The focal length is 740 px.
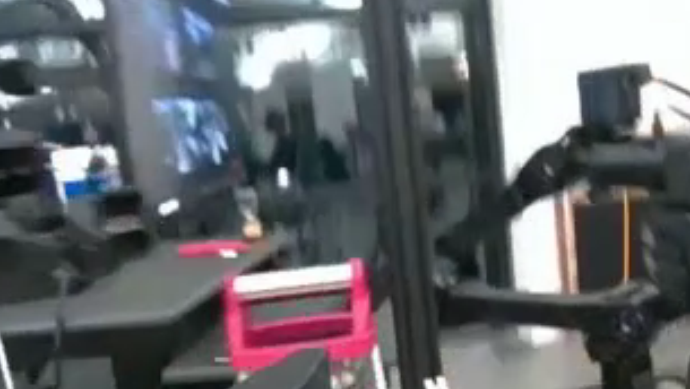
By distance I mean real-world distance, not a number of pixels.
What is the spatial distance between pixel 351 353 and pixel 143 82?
58.6 cm

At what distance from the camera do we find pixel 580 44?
343.0 cm

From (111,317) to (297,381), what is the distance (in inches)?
39.33

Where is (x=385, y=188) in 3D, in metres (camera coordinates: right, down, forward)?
(0.041, -0.004, 0.704)

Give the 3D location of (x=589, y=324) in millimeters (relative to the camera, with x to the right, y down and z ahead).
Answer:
(274, 145, 786)

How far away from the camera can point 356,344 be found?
0.58m

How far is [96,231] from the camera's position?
0.59m

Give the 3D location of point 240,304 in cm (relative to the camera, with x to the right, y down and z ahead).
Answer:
(-8.1, 8.9, 59.6)

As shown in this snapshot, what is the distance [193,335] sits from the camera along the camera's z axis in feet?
3.60

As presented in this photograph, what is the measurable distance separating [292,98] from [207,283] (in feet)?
6.80

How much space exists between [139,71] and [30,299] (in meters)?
0.52

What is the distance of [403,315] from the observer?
700mm

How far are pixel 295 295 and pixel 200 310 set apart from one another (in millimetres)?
562

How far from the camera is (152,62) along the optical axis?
41.44 inches

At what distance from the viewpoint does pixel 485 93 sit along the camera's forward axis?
127.66 inches

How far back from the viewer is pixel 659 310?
28.77 inches

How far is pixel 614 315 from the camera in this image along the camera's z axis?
76.9 centimetres
